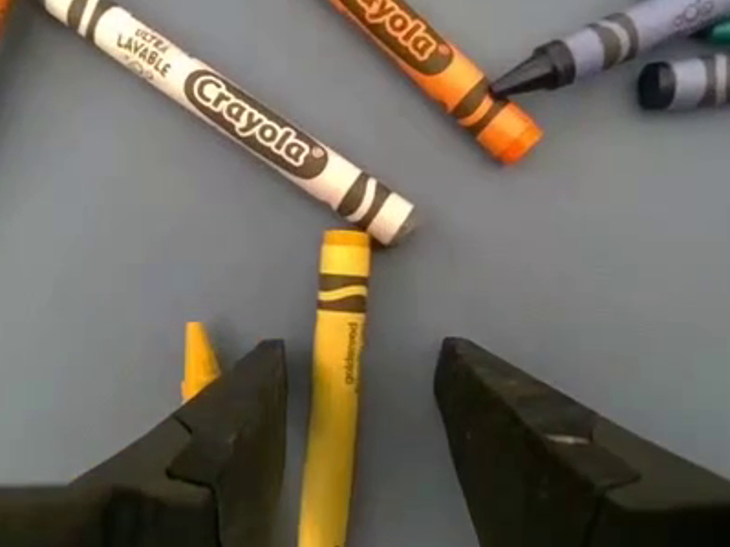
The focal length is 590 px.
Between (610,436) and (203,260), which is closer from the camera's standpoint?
(610,436)

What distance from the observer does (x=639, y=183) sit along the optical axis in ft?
0.36

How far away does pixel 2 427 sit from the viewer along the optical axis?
0.11 m

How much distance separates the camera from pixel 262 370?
0.09 meters

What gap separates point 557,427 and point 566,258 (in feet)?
0.15

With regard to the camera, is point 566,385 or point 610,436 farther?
point 566,385

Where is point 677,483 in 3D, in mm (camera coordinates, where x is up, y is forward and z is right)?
(-20, 60, 30)

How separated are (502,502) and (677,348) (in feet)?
0.16

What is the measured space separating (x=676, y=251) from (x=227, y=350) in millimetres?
83

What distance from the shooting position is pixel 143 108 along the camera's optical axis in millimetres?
108

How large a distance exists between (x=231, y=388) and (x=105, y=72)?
68mm

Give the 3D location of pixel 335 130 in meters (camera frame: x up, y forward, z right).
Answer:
(0.026, 0.109, -0.006)

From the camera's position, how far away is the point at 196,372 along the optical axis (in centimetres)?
10.2

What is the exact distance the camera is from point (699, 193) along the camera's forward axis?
111 mm

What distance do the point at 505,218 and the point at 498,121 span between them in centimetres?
1.8

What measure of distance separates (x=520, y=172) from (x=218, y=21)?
0.06m

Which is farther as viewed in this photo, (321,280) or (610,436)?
(321,280)

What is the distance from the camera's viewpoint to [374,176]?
0.359 ft

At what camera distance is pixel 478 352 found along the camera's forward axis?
98mm

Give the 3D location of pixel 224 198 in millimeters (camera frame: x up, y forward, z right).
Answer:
(14, 109, -26)

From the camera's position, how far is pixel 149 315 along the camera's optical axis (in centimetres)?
10.8
